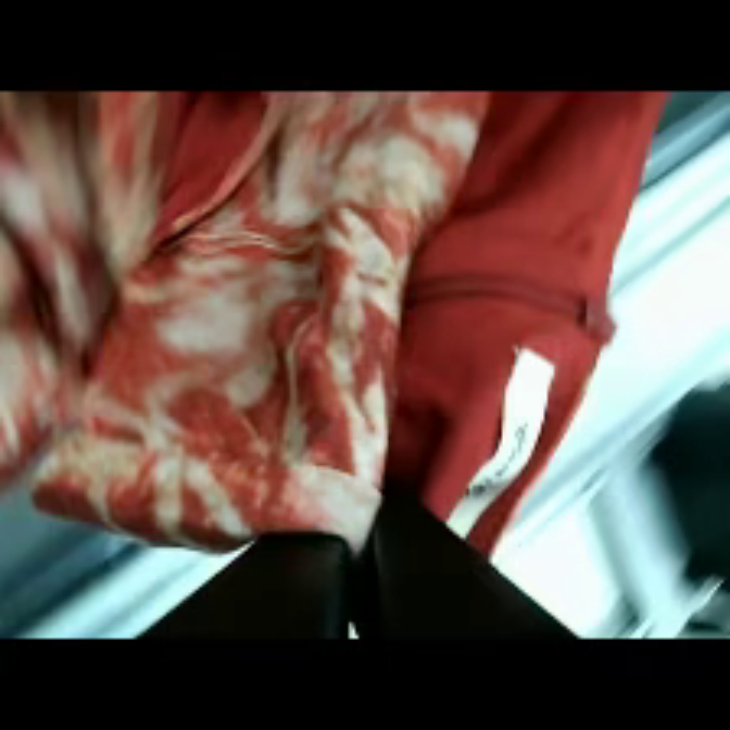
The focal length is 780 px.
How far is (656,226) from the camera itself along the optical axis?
1.772 ft

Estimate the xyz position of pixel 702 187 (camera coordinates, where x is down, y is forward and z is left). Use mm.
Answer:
(-135, 554, -256)

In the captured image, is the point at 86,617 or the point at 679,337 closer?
the point at 86,617

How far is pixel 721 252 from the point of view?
569mm

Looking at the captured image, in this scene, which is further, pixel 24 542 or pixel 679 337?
pixel 679 337

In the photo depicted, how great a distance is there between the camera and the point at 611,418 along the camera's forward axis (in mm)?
540

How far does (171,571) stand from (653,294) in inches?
14.62

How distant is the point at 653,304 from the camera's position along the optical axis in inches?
21.52

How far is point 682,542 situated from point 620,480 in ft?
0.255

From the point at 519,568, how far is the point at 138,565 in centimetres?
25.1

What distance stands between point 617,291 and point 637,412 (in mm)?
87

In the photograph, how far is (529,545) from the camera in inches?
20.46

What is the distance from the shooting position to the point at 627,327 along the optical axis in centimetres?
53.8

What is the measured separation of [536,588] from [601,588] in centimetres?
6.2

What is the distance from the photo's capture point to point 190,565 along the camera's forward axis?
1.388ft

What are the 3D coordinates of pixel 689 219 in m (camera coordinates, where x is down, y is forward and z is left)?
(-0.112, 0.553, -0.246)

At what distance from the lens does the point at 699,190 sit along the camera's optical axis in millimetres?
553

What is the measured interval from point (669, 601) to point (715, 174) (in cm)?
31.1

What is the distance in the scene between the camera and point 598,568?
1.812 ft

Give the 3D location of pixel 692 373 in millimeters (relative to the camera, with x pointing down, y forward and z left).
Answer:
(-3, 565, -254)
